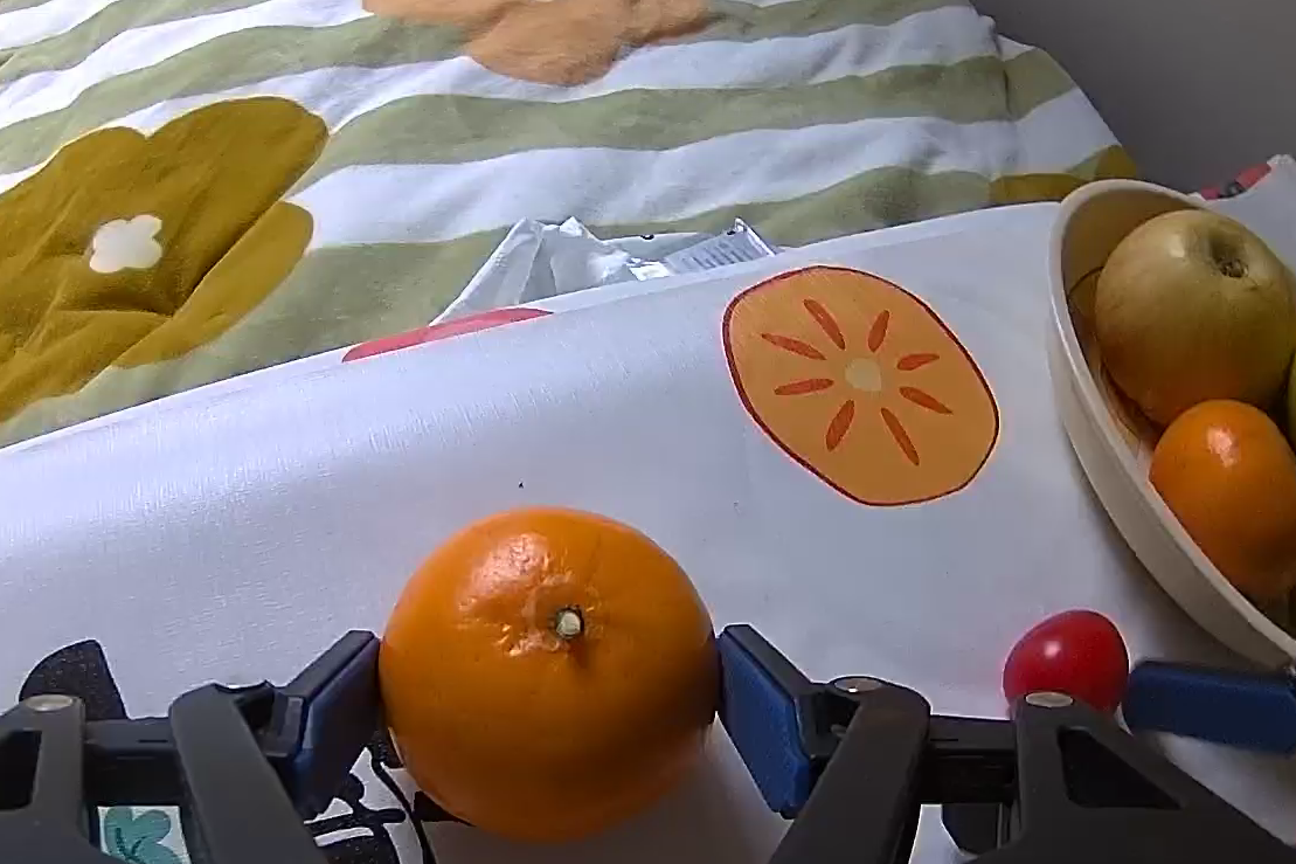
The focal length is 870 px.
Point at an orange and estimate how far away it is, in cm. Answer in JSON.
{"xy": [547, 670], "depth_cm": 12.6}
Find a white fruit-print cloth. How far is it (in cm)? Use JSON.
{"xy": [284, 483], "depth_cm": 20.0}
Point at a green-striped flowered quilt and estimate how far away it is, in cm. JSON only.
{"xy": [331, 27], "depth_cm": 61.6}
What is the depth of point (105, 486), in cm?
19.4
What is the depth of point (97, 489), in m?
0.193
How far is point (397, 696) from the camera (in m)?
0.133
